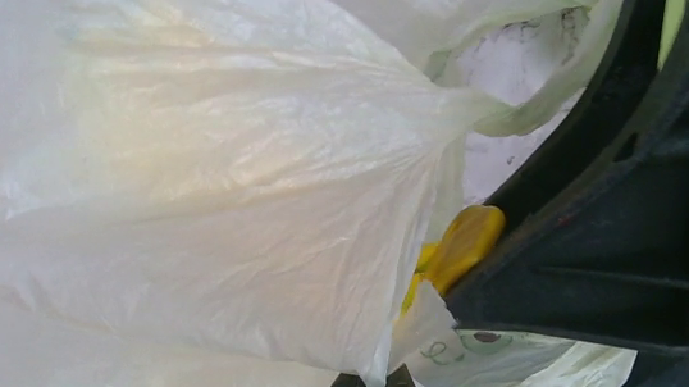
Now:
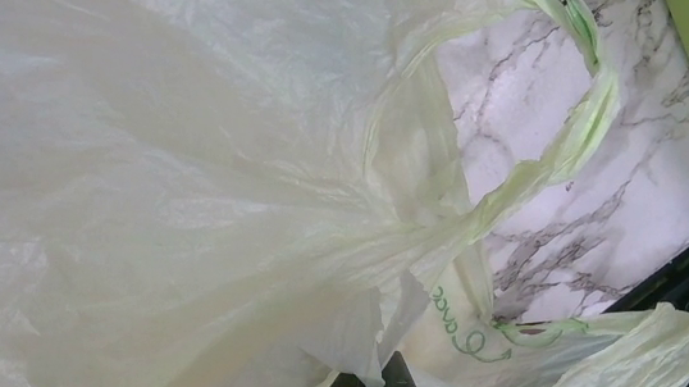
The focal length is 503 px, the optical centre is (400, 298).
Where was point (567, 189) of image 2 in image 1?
[508, 163]
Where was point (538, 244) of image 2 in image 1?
hidden
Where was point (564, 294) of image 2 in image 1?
hidden
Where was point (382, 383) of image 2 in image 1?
on the gripper
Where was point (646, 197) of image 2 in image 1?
hidden
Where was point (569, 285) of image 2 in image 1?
hidden
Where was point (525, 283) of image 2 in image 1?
hidden
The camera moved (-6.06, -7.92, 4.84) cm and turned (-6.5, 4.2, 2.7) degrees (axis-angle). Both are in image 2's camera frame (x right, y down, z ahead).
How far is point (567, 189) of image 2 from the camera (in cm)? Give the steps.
Match in image 1: (508, 163)
Lens distortion: small
Without the rotation = (508, 163) rotated by (6.5, -4.2, -2.7) degrees = (465, 98)
Disparity in x = 465 − 567 = -102 px
Pixels from centre = 465 − 400 = 65 px
Depth = (focal length × move right − pixels from centre × move ahead) ÷ disparity = (503 × (-6.06) − 65 × 4.84) ÷ (-102) = (-3048.18 − 314.6) ÷ (-102) = -3362.78 ÷ (-102) = 33.0 cm
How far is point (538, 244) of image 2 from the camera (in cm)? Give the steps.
Match in image 1: hidden, so can't triangulate
Depth ≈ 33.6 cm
